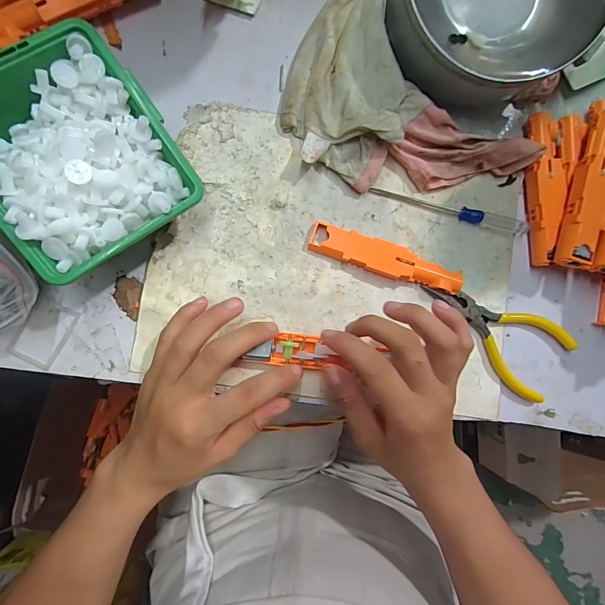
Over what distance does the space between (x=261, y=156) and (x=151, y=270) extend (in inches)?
4.69

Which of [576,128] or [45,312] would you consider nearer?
[45,312]

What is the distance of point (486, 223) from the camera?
0.291 meters

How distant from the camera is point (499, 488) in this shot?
0.954 metres

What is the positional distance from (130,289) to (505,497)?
109.1cm

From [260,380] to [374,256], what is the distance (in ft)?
0.404

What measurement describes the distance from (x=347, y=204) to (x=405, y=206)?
0.152 feet

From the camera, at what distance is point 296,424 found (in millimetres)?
362

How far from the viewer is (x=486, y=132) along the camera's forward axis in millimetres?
294

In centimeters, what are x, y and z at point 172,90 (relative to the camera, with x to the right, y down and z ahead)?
(-9.8, -16.1, 27.4)

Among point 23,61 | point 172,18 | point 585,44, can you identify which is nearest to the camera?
point 23,61

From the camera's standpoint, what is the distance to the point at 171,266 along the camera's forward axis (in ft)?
0.868

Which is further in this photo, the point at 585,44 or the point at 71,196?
the point at 585,44

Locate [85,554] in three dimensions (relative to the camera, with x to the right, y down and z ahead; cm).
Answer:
(-14.3, 16.6, 23.7)

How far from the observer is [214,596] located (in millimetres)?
284

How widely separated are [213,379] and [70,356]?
0.117 metres

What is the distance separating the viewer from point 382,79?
0.868 ft

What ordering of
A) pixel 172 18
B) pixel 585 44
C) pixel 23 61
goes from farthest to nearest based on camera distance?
1. pixel 172 18
2. pixel 585 44
3. pixel 23 61

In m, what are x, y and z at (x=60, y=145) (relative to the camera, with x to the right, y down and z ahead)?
(-0.140, -0.091, 0.209)

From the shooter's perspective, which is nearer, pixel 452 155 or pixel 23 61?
pixel 23 61

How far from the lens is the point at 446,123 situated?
27.0 cm

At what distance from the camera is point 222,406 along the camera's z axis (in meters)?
0.218

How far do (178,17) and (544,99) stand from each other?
302mm
